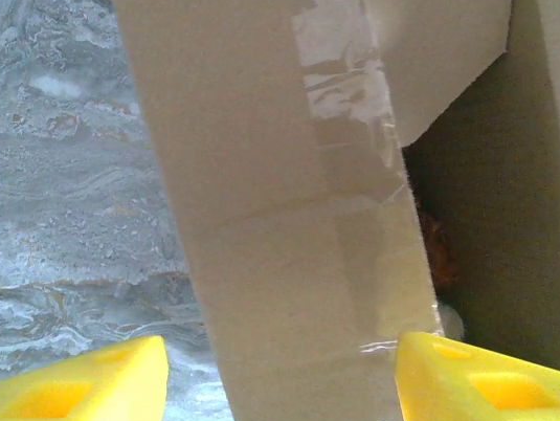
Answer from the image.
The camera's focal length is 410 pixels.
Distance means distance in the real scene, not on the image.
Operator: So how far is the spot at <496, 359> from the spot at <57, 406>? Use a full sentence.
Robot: The straight-line distance between the spot at <496, 359> and the spot at <57, 406> is 7.8 centimetres.
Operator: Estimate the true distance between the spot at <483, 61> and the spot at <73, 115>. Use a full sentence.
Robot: The distance from the spot at <483, 61> to the spot at <73, 115> is 24.9 centimetres.
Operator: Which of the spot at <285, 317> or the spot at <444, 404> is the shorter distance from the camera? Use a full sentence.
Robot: Depth-wise, of the spot at <285, 317> and the spot at <444, 404>, the nearer is the spot at <444, 404>.
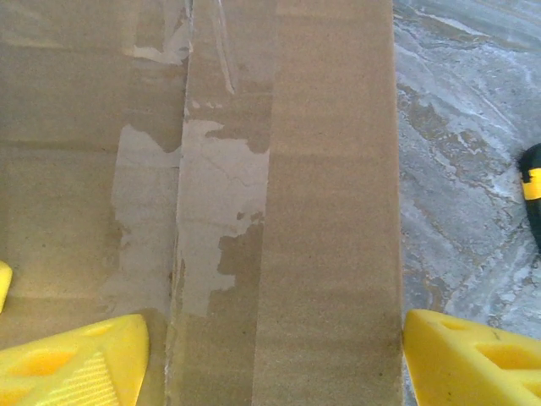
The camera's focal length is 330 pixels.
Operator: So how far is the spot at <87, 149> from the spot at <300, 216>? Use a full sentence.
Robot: The straight-line distance between the spot at <87, 149> and the spot at <300, 216> is 7.1 centimetres.
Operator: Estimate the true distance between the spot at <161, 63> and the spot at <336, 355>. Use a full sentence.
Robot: The distance from the spot at <161, 63> to the spot at <336, 355> is 10.9 centimetres.
